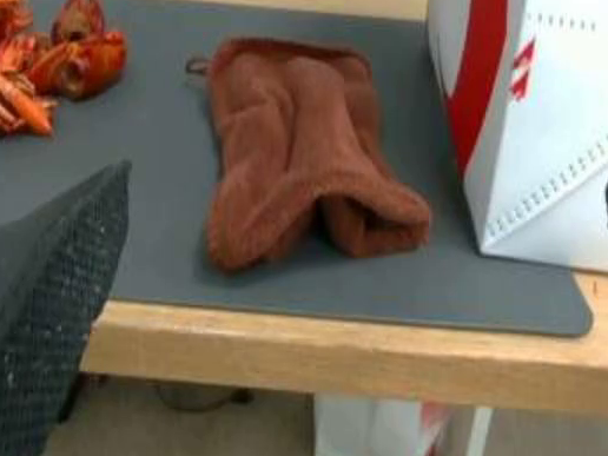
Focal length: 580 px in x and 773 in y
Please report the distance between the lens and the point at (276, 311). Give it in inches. 10.3
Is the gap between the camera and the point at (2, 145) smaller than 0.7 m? yes
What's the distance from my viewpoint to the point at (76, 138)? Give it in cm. 36.3
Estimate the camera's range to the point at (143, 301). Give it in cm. 26.3
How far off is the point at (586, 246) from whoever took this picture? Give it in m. 0.287
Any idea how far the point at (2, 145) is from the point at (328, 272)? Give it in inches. 8.5
